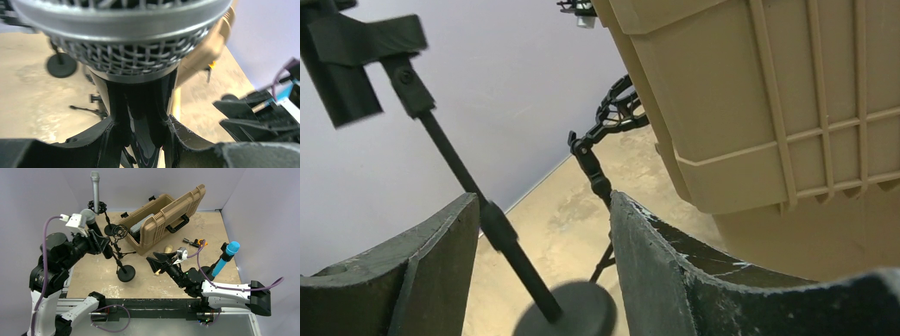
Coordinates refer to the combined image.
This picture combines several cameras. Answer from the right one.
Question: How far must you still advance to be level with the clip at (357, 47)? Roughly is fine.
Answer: About 0.14 meters.

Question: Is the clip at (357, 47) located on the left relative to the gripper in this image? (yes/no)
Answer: yes

